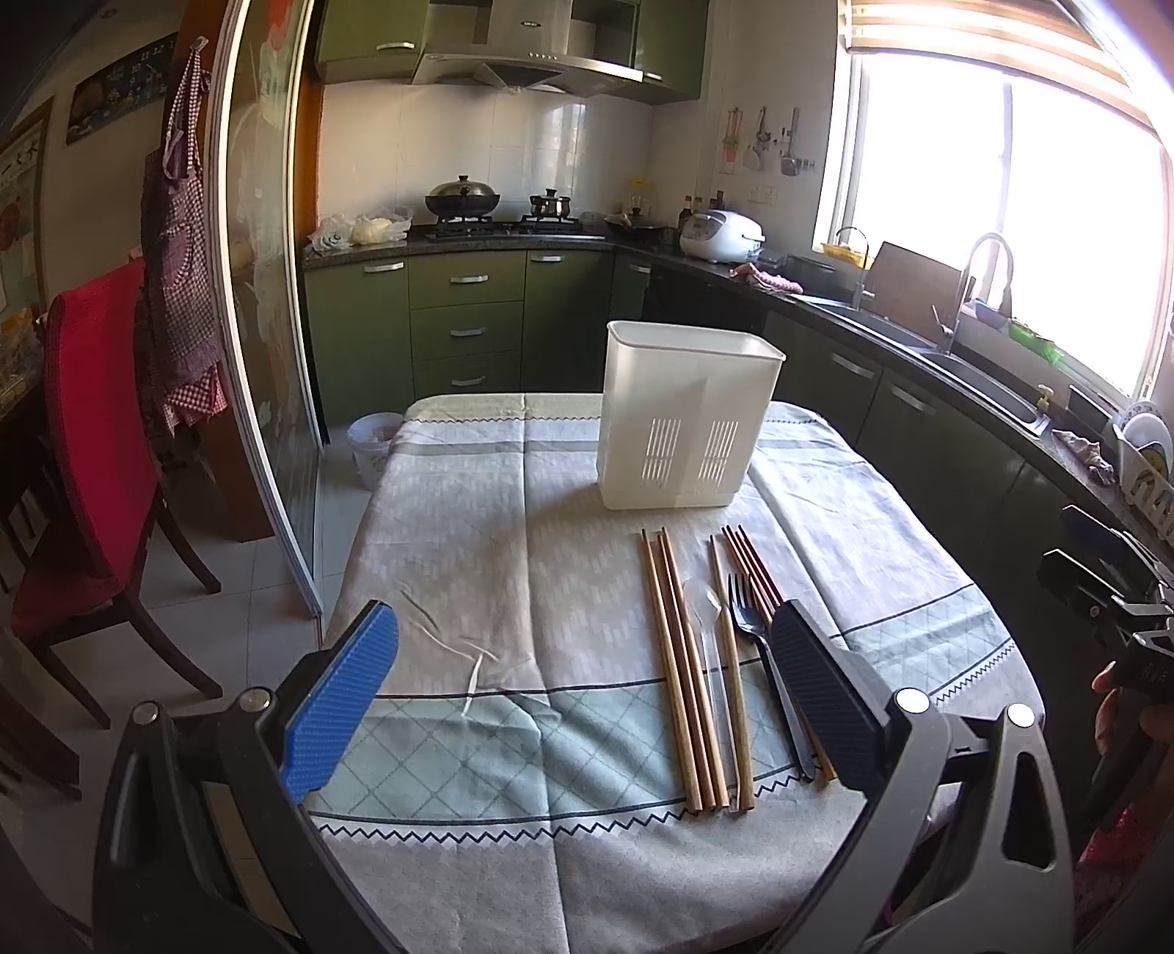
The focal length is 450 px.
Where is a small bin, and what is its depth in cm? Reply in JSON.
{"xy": [687, 395], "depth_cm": 34.3}
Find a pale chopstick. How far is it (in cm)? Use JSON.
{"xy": [654, 577], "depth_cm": 34.0}
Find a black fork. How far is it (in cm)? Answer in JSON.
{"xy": [748, 621], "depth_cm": 30.9}
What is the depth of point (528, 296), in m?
1.73
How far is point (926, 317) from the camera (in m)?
1.05
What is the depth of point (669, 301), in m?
1.51
